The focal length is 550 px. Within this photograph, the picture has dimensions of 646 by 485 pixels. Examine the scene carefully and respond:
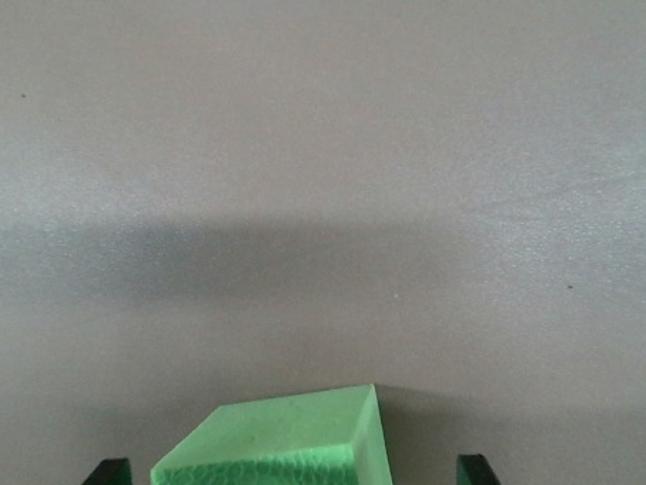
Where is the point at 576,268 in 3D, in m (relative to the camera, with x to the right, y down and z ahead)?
(0.089, 0.009, 0.191)

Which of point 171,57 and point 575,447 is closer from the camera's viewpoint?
point 575,447

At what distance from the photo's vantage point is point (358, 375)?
7.96 inches

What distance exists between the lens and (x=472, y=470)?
0.445 ft

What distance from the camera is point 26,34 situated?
0.722 feet

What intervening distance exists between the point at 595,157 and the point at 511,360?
76mm

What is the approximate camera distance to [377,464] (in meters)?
0.175

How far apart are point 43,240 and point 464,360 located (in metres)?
0.169

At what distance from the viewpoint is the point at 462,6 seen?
196 mm

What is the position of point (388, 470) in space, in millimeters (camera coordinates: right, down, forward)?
(24, 82, 196)

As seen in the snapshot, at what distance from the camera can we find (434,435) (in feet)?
0.651

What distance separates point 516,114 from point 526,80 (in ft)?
0.040

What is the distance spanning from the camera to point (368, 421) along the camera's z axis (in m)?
0.177

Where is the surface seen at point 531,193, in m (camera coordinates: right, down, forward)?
(0.073, -0.017, 0.193)

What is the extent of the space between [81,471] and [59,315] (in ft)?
0.208

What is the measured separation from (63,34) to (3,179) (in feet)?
0.202

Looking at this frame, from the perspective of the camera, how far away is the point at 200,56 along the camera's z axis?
210 mm

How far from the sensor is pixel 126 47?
0.214 meters

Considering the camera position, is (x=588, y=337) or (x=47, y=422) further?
(x=47, y=422)

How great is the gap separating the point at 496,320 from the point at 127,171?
14.9 cm
